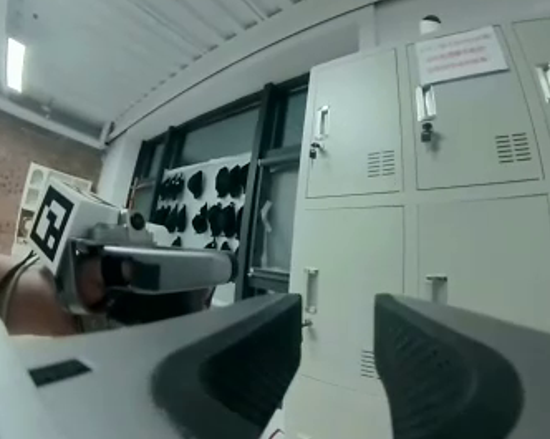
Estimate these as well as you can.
farther object (pixel (426,161) | pixel (366,201)): Pixel (366,201).
lens-to-pixel (292,52) distance: 60.3 in.
Euclidean pixel (294,67)–pixel (366,201): 63.6 in.
larger camera distance pixel (294,67) or pixel (360,231): Pixel (294,67).
true distance pixel (292,52) to pixel (453,136): 60.4 in.
farther object (pixel (453,136) | pixel (527,279)): Pixel (453,136).
